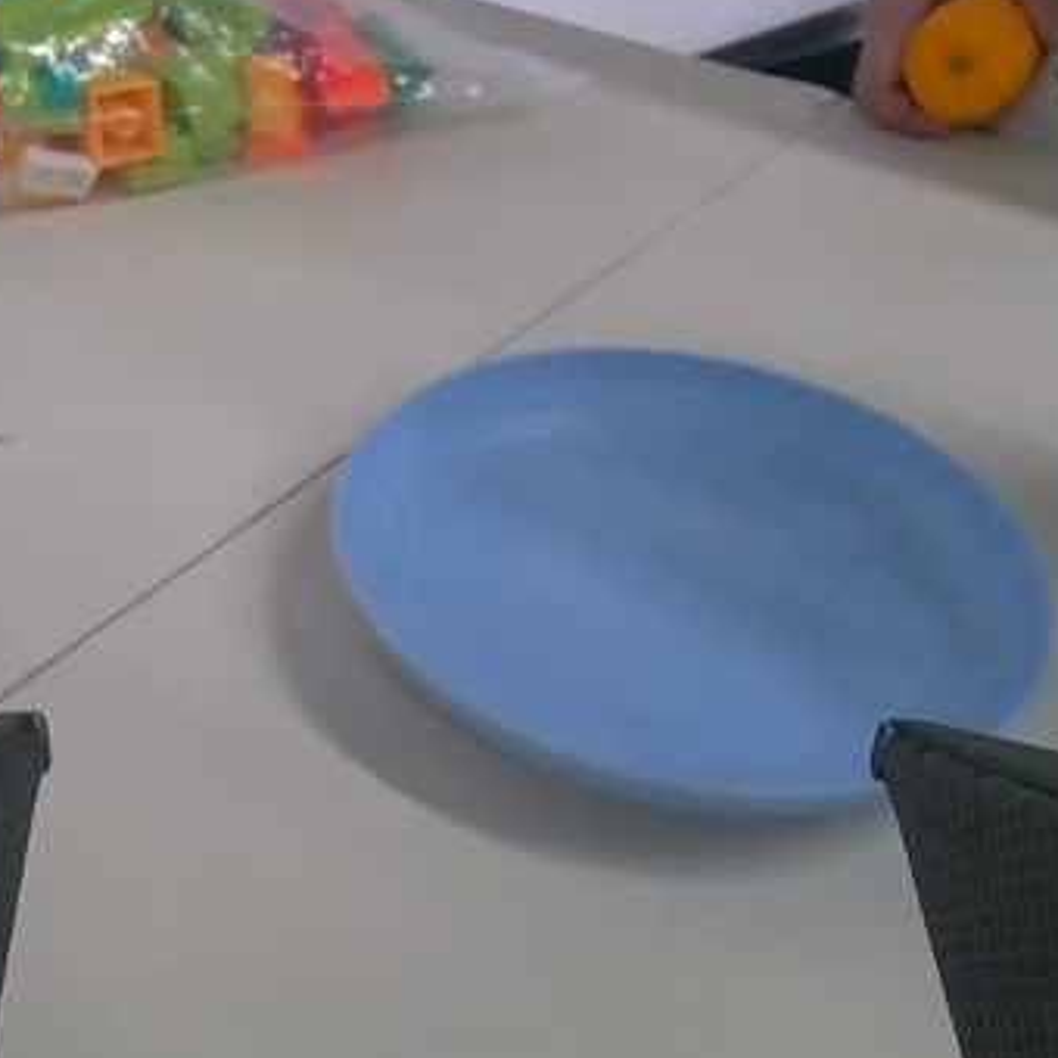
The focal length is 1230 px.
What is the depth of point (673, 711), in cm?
29.2
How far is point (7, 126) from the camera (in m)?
0.477
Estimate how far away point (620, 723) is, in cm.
28.7
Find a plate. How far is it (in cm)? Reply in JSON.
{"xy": [673, 574], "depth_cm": 33.6}
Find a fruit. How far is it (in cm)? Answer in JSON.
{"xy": [978, 48], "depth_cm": 58.0}
